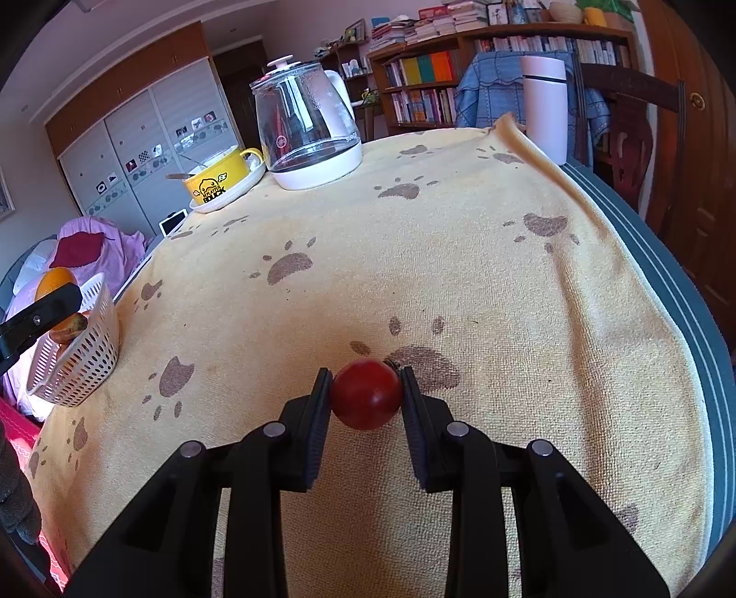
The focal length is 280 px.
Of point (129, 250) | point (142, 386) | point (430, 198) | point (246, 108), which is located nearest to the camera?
point (142, 386)

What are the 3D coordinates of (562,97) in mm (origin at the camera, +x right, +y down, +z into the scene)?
(256, -267, 225)

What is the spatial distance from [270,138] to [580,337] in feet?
1.44

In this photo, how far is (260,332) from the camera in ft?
0.65

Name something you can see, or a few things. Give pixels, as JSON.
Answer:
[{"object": "basket", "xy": [90, 343]}, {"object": "orange", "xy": [54, 282]}]

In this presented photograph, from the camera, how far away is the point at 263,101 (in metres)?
0.32

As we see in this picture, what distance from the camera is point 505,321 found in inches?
6.03

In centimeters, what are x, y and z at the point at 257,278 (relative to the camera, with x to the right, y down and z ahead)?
(-10.1, -2.3, 24.9)

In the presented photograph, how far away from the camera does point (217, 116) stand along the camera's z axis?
2.54 m

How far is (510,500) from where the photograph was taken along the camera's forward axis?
0.09 metres

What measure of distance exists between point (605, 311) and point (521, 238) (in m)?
0.09

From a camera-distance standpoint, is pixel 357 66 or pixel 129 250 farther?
pixel 357 66

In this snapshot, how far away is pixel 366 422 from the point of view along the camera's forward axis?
10.3 centimetres

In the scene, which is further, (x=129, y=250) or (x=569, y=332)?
(x=129, y=250)

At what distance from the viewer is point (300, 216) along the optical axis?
304 millimetres

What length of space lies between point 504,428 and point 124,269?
2.02 meters

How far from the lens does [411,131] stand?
158.5cm

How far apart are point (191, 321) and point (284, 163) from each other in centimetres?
26.2
